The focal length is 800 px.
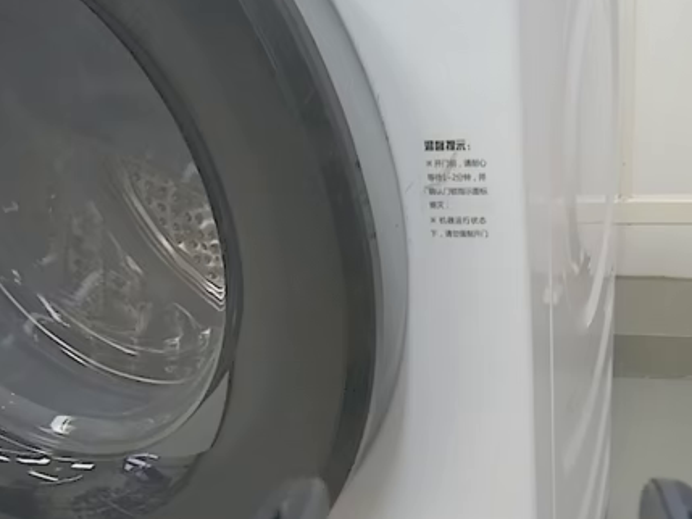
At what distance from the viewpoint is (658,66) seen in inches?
43.11

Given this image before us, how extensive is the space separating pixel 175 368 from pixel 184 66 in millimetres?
219

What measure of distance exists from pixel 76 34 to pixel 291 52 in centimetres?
17.3

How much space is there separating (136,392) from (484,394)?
251 mm

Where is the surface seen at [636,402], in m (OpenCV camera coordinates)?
(0.400, 0.196, 1.043)

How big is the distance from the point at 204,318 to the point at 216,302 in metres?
0.016

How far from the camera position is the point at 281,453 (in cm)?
40.8

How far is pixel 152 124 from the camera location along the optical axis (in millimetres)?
456

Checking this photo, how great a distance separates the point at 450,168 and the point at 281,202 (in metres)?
0.078

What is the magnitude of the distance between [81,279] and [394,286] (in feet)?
0.801

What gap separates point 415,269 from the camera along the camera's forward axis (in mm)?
393

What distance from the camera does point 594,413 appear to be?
0.607m

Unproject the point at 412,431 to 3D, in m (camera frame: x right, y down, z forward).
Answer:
(0.035, 0.094, 0.423)

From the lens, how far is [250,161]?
0.359 metres

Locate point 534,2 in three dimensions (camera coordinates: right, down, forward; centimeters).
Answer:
(8.2, -11.0, 35.1)

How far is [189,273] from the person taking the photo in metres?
0.488

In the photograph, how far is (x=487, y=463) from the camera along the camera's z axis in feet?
1.350

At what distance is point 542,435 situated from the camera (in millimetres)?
410
